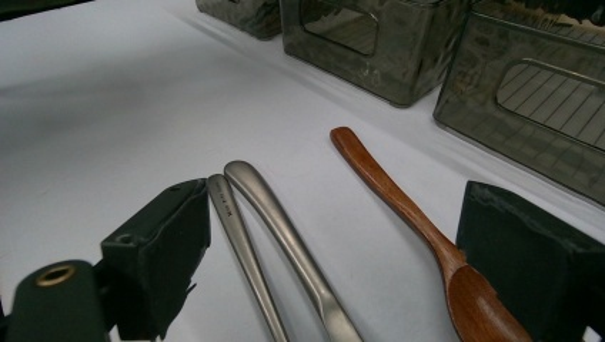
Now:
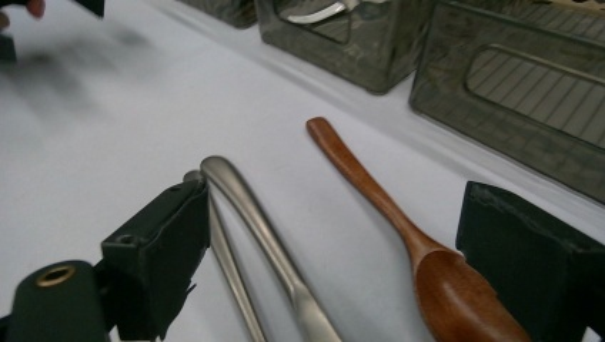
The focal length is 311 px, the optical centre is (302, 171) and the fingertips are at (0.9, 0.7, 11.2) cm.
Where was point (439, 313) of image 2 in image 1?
[474, 330]
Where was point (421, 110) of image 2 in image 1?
[446, 124]
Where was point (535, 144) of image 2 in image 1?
[566, 160]
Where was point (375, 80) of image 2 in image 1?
[400, 93]
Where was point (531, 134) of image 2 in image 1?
[562, 150]
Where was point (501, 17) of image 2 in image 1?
[534, 31]
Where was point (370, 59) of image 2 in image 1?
[395, 72]
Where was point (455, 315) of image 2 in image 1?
[491, 333]
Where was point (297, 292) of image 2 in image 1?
[324, 302]
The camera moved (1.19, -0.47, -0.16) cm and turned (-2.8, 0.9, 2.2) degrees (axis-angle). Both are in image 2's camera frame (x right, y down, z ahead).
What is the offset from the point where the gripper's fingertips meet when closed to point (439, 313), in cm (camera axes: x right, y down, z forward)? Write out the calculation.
Same point in image 1: (474, 330)
Lens distortion: small
Without the rotation = (474, 330) rotated by (2.8, -0.9, -2.2) degrees = (469, 304)
Parallax in x = 469 - 439 = 30 px
Pixels from centre = 469 - 302 = 167 px
Depth = (focal length * move right - pixels from centre * move ahead) / parallax = (311 * 1.19 - 167 * (-0.16)) / 30 = (370.09 - (-26.72)) / 30 = 396.81 / 30 = 13.2 cm
Right of the camera = (x - centre x) * depth / focal length = (439 - 302) * 13.2 / 311 = 5.8 cm
Down from the camera = (y - centre y) * depth / focal length = (313 - 171) * 13.2 / 311 = 6.0 cm
From the fingertips = (right, down, depth) - fingertips = (5.8, 6.0, 13.2) - (0.9, 0.7, 11.2) = (4.9, 5.3, 2.0) cm
Between the fingers? no
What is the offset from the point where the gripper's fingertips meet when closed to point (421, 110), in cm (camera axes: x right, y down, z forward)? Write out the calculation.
Same point in image 1: (446, 124)
Lens distortion: small
Without the rotation = (446, 124) rotated by (2.8, -0.9, -2.2) degrees = (439, 103)
Parallax in x = 439 - 421 = 18 px
Pixels from centre = 439 - 302 = 137 px
Depth = (focal length * move right - pixels from centre * move ahead) / parallax = (311 * 1.19 - 137 * (-0.16)) / 18 = (370.09 - (-21.92)) / 18 = 392.01 / 18 = 21.8 cm
Right of the camera = (x - centre x) * depth / focal length = (421 - 302) * 21.8 / 311 = 8.3 cm
Down from the camera = (y - centre y) * depth / focal length = (110 - 171) * 21.8 / 311 = -4.3 cm
From the fingertips = (right, down, depth) - fingertips = (8.3, -4.3, 21.8) - (0.9, 0.7, 11.2) = (7.4, -5.0, 10.6) cm
Between the fingers? no
